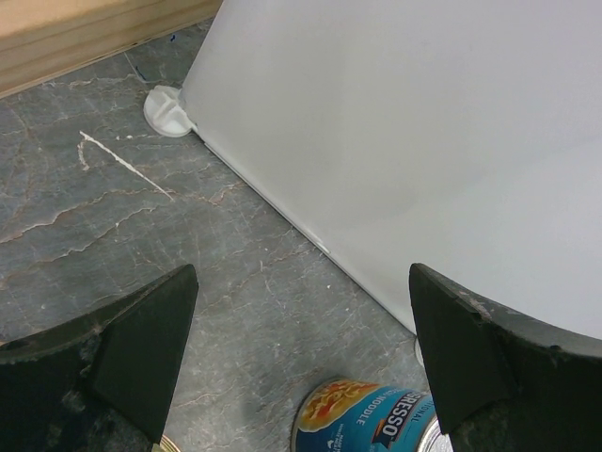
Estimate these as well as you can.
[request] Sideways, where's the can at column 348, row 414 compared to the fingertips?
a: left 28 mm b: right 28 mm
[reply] b
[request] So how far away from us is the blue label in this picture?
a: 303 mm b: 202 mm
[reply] b
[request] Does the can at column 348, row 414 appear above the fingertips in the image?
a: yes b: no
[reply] b
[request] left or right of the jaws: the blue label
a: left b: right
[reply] b
